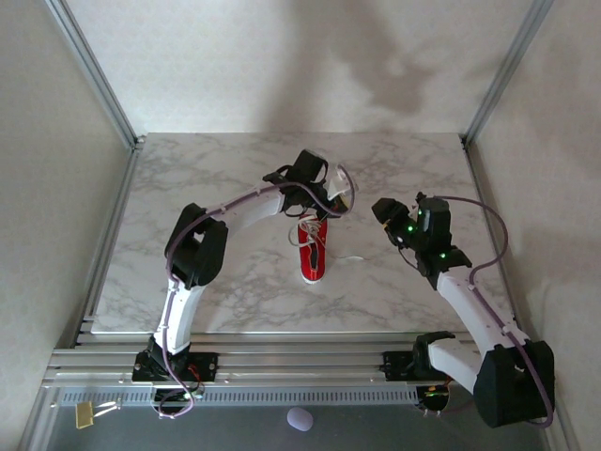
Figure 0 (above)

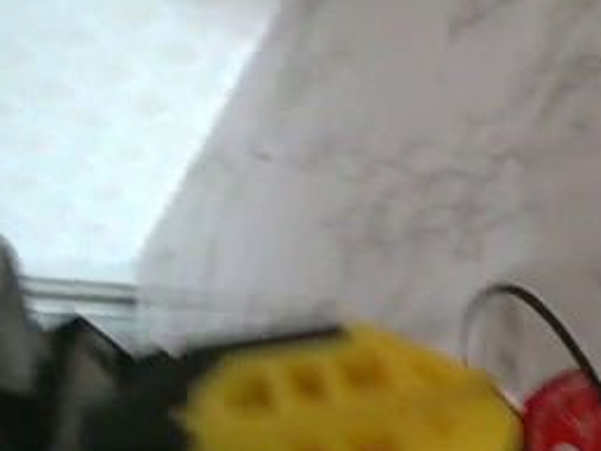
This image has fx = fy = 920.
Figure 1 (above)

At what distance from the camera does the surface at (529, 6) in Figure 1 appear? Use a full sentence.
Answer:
Looking through the camera, the surface at (529, 6) in Figure 1 is about 0.386 meters away.
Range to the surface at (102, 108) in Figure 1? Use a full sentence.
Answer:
The surface at (102, 108) in Figure 1 appears at a camera distance of 0.732 meters.
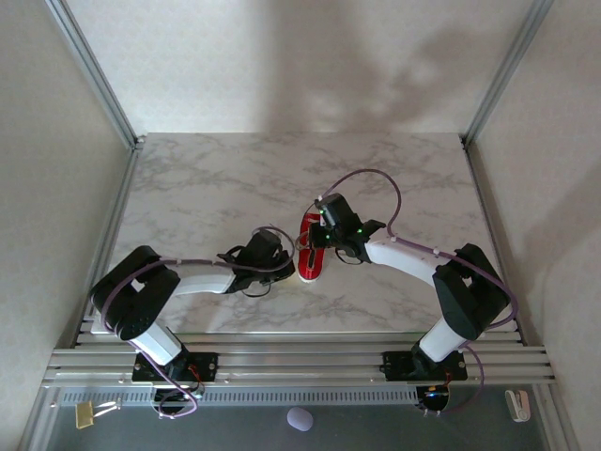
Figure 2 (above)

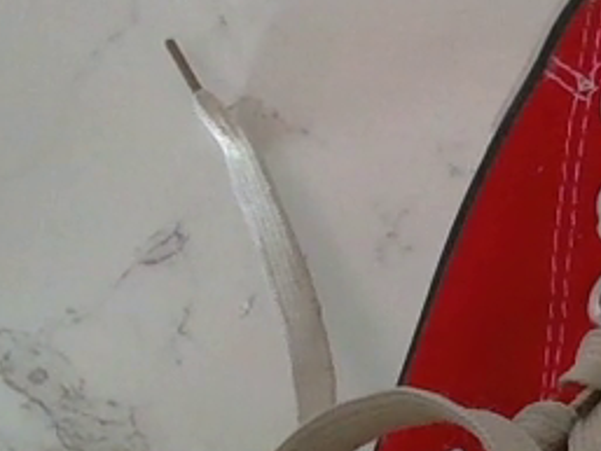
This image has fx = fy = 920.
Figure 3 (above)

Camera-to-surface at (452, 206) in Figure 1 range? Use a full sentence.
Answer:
Relative to the camera, the surface at (452, 206) in Figure 1 sits at a depth of 0.425 meters.
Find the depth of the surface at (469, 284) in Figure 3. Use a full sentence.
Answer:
Measured from the camera, the surface at (469, 284) in Figure 3 is 0.154 meters away.
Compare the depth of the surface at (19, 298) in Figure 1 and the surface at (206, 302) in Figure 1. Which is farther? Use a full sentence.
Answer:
Out of the surface at (19, 298) in Figure 1 and the surface at (206, 302) in Figure 1, the one further from the camera is the surface at (206, 302) in Figure 1.
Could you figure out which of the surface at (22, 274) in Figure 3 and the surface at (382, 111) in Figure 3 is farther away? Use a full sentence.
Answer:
Ranking the surface at (22, 274) in Figure 3 and the surface at (382, 111) in Figure 3 by depth, the farther comes out as the surface at (22, 274) in Figure 3.
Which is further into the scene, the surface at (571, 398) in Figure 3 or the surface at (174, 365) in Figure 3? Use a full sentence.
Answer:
Of the surface at (571, 398) in Figure 3 and the surface at (174, 365) in Figure 3, the more distant from the viewpoint is the surface at (174, 365) in Figure 3.
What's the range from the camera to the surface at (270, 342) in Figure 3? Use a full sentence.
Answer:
The surface at (270, 342) in Figure 3 lies at roughly 0.205 meters from the camera.
